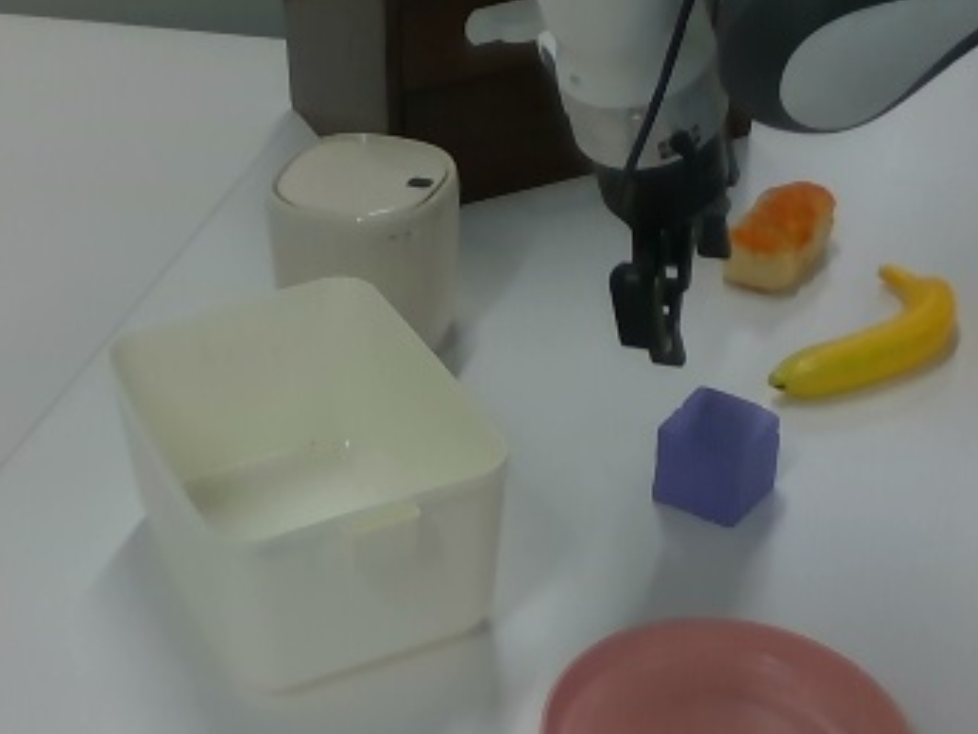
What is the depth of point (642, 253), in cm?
101.9
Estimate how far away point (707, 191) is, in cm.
99.3
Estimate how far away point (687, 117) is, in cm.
93.7
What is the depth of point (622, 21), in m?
0.881
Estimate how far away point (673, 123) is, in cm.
93.7
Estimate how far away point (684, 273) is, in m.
1.035
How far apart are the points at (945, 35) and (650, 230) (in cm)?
23.7
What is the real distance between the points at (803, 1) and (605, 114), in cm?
16.0
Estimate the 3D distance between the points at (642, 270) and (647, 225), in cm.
2.7
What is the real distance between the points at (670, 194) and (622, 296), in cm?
6.9
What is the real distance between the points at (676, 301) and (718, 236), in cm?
9.4
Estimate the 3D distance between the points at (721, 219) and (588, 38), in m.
0.246
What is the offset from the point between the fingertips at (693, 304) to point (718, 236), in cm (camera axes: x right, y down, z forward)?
1.7, -4.4, 0.3
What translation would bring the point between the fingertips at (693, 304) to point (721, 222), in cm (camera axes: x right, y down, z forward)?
1.6, -5.2, -1.0
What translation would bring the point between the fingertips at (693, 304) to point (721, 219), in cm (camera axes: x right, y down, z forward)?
1.5, -5.3, -1.2
